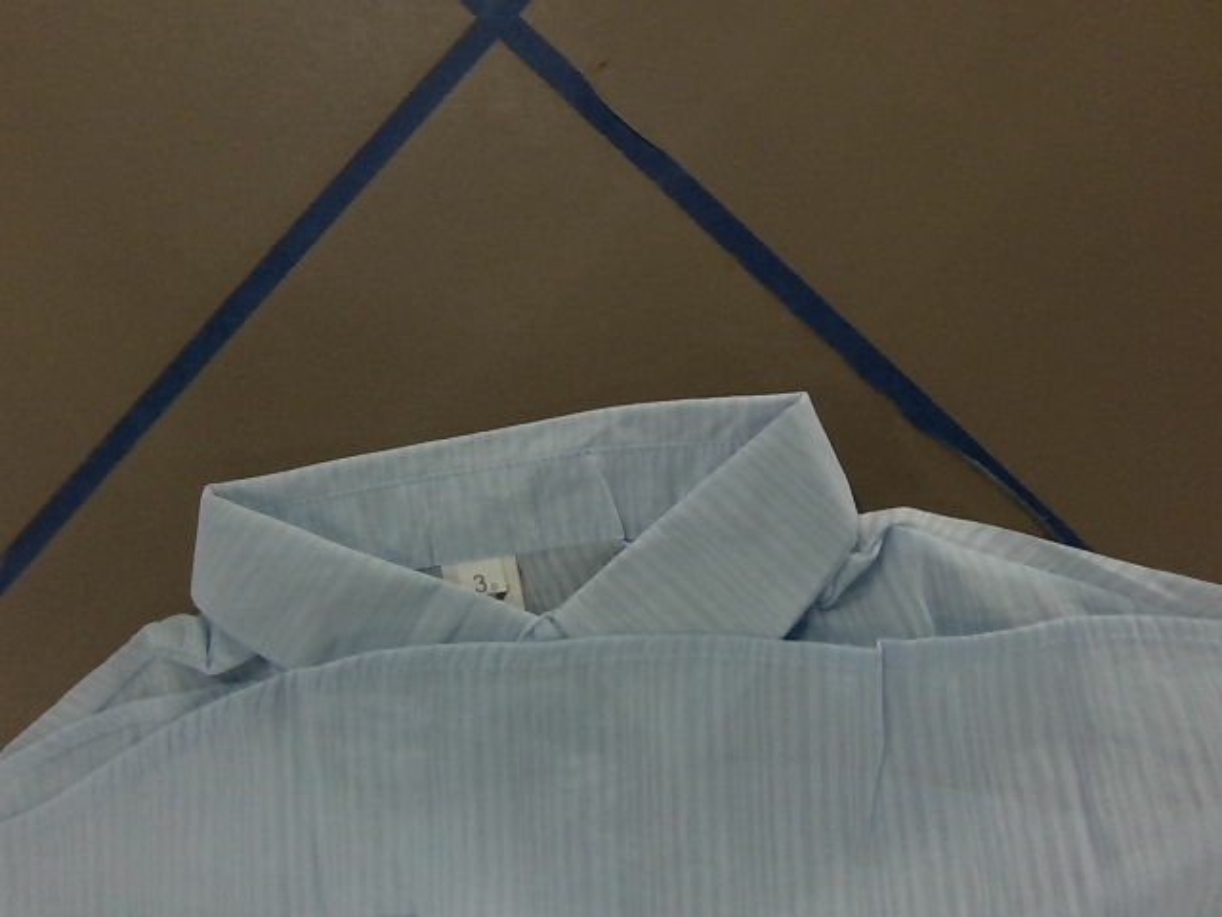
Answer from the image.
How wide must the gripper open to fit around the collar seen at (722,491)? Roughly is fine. About 7 centimetres across.
